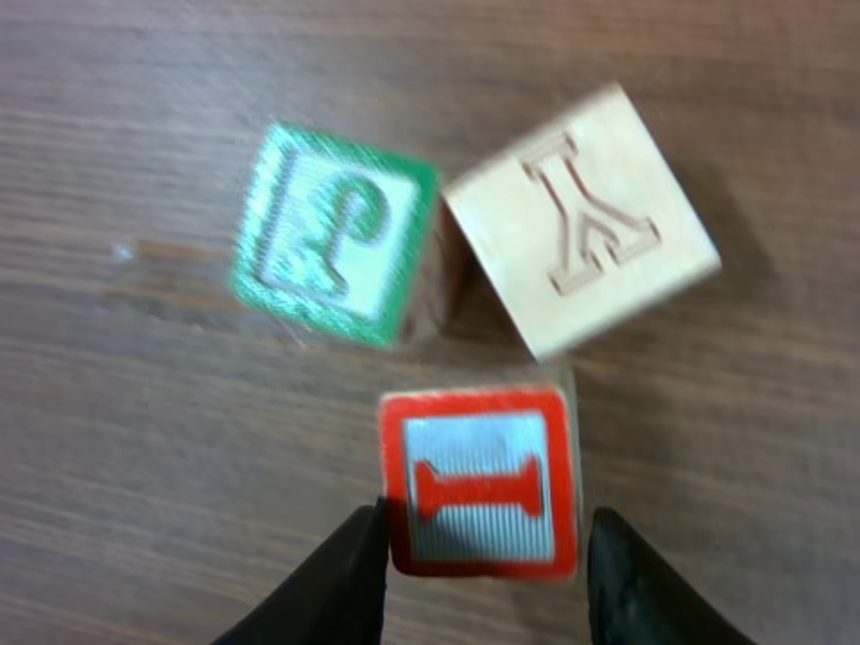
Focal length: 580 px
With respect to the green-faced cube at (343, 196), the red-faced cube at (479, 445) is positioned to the right in the frame.
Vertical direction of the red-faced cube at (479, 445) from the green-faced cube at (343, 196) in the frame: down
